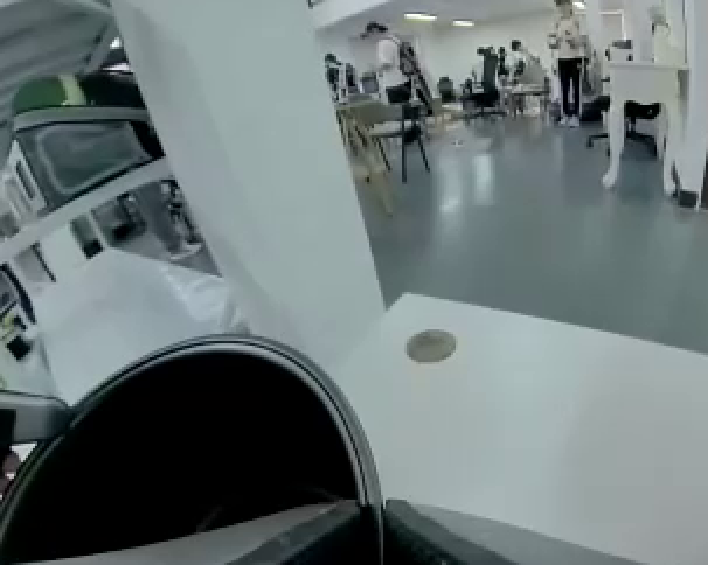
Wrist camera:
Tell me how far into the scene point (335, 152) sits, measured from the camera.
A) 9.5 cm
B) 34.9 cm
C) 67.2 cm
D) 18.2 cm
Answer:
C) 67.2 cm
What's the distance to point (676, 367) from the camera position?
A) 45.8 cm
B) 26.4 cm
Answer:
B) 26.4 cm
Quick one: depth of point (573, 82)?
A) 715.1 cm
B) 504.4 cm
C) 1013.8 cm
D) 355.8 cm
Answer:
D) 355.8 cm
